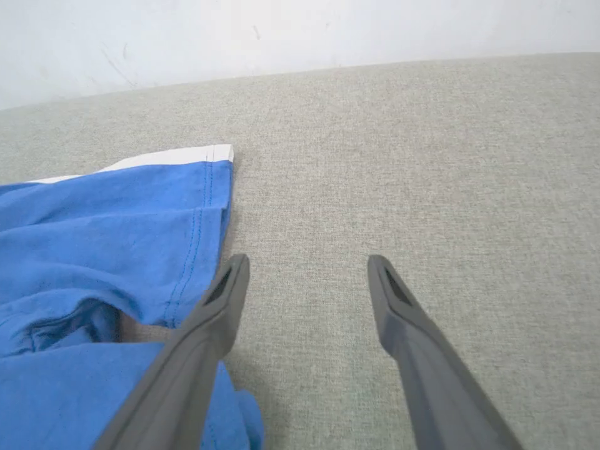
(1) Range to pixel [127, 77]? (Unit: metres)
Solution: 0.565 m, roughly.
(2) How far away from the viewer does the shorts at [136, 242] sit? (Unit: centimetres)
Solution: 20.9 cm, roughly.
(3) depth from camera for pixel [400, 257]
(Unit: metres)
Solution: I'd say 0.186 m.
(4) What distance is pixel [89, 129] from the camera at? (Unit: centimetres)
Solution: Looks like 35.2 cm.
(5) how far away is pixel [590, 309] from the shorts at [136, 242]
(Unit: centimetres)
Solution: Just about 27.5 cm.
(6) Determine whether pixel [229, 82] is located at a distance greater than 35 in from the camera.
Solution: no
